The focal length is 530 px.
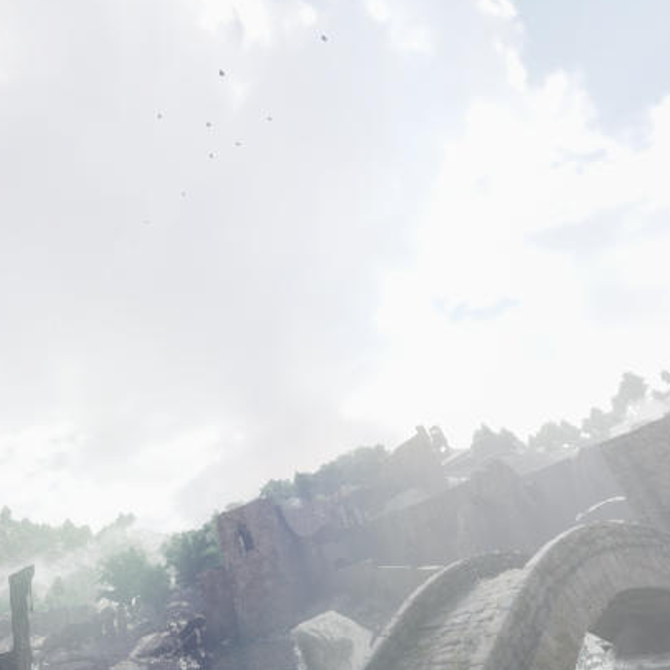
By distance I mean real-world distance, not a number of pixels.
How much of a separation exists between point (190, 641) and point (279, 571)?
13.1 meters

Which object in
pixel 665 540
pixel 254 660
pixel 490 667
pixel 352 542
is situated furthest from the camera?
pixel 352 542

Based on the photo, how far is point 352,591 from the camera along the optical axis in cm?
4275

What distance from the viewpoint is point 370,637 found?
32.0 metres

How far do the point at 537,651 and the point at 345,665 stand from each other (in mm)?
21506

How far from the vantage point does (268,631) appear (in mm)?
44053

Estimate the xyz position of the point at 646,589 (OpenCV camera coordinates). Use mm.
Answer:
(8062, 6884, 14717)

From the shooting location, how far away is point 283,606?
1736 inches

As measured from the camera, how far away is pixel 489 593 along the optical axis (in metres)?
14.0

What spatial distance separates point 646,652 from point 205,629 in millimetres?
46289

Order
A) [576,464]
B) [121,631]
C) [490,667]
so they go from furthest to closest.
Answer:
[121,631] → [576,464] → [490,667]

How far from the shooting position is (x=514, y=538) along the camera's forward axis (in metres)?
36.1

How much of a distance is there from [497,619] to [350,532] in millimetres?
45970

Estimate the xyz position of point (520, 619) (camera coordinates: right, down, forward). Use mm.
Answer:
(3725, 5943, 10998)

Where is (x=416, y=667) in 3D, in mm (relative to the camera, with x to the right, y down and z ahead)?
(1869, 7978, 12217)

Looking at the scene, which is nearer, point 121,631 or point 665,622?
point 665,622

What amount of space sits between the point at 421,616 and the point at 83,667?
63.3m

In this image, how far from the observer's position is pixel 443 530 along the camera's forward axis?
47.3 metres

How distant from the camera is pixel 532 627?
1106 centimetres

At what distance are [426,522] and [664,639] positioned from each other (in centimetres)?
3127

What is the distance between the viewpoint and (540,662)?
1060cm

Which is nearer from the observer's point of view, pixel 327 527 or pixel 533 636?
pixel 533 636
